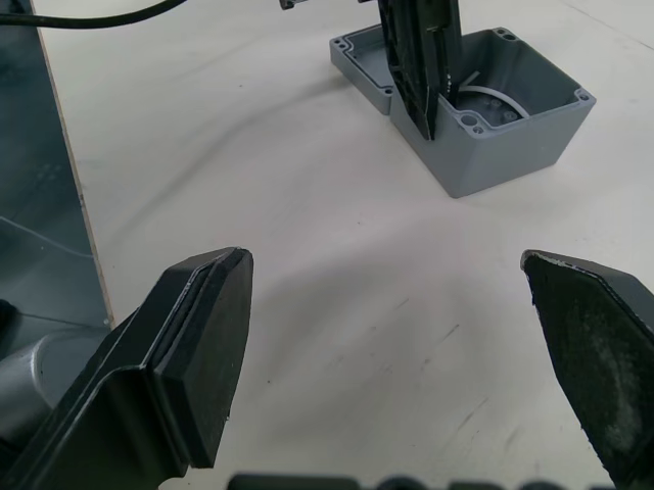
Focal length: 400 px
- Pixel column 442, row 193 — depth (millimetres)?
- about 205 millimetres
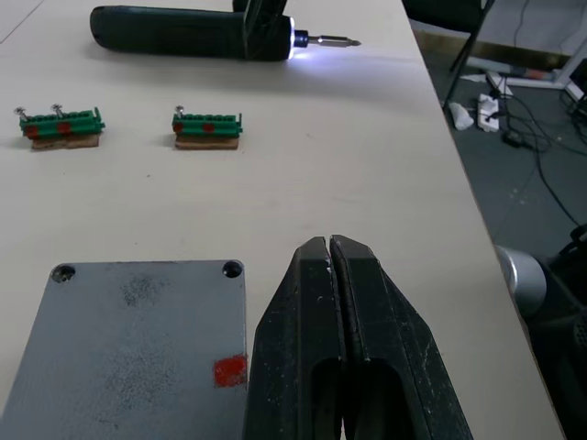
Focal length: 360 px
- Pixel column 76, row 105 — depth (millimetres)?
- about 263 millimetres
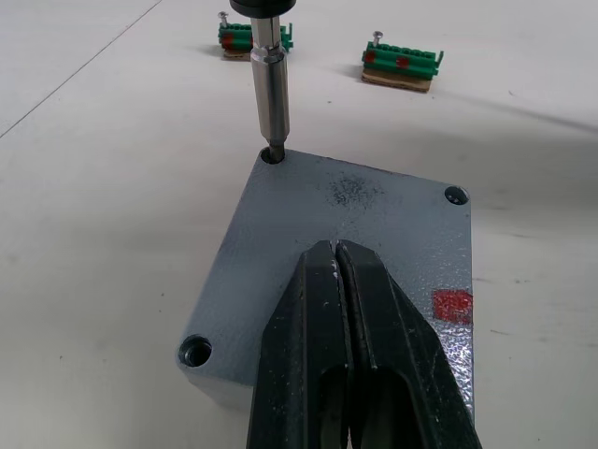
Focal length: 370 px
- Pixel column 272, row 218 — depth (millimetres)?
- about 111 millimetres
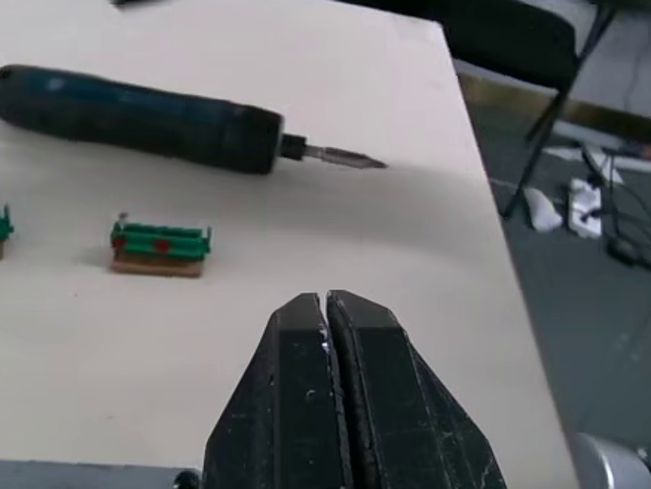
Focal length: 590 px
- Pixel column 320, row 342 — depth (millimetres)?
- about 74 millimetres
